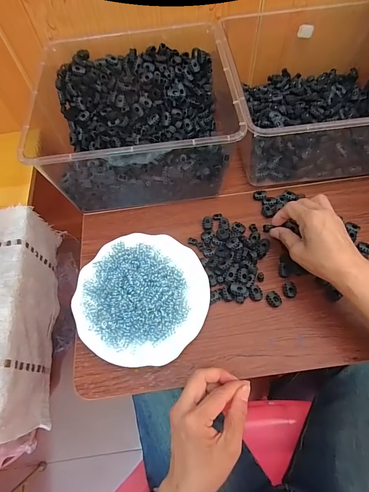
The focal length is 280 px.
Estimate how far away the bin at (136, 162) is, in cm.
47.9
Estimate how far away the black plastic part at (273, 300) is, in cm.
40.1
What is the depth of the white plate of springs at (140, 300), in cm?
40.3
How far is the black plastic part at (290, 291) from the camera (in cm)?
40.5
